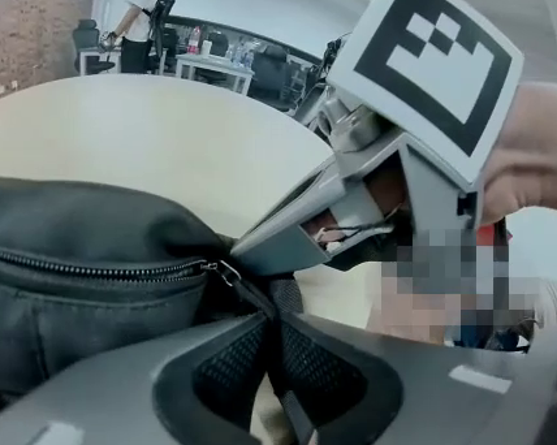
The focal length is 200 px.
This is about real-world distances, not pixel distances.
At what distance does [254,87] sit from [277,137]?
2.326 metres

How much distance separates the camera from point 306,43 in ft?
9.830

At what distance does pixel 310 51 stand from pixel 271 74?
1.846 meters

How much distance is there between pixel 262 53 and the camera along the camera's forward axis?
6.664ft

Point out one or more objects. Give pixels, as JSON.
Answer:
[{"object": "zipper", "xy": [78, 271]}, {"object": "black pull strap", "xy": [254, 292]}, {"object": "bag", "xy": [13, 281]}]

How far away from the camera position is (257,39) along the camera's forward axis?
2.894 metres

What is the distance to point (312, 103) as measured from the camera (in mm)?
1525

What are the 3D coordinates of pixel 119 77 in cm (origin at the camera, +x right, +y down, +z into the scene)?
(-56.4, -51.7, 47.5)

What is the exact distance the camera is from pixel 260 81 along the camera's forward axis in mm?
2205

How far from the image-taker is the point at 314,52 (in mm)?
3148

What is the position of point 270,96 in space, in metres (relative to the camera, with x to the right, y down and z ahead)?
(-0.106, -1.694, 2.365)

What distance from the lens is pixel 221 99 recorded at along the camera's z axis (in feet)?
1.802

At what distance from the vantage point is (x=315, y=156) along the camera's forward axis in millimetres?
446
